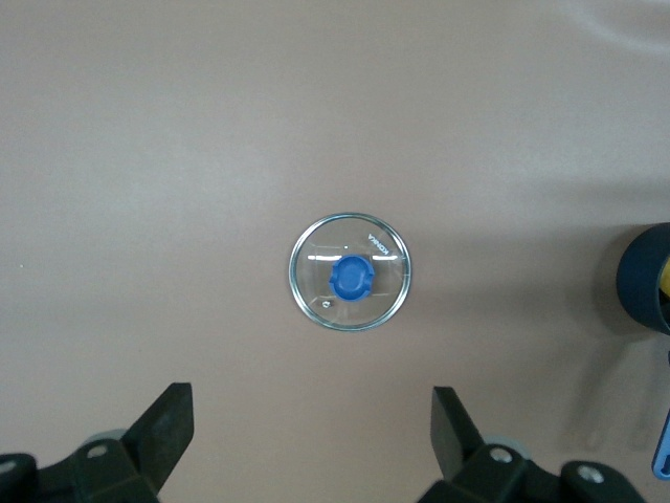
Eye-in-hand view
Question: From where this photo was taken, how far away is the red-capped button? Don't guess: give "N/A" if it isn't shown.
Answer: N/A

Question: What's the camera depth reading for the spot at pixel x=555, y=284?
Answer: 58.8 centimeters

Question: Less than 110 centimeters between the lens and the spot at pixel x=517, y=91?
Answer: Yes

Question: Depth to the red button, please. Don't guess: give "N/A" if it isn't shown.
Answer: N/A

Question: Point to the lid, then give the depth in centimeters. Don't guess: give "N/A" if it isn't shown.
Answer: x=350, y=272, 53.5 centimeters

